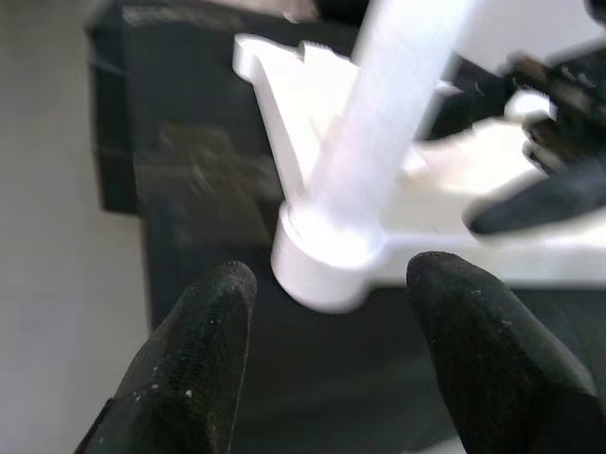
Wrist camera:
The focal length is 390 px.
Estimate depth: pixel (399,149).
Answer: 18.5cm.
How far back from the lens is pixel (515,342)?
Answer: 6.3cm.
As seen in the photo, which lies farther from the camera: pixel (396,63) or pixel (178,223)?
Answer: Pixel (178,223).
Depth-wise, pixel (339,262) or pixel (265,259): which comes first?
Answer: Pixel (339,262).
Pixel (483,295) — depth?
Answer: 7.3cm.
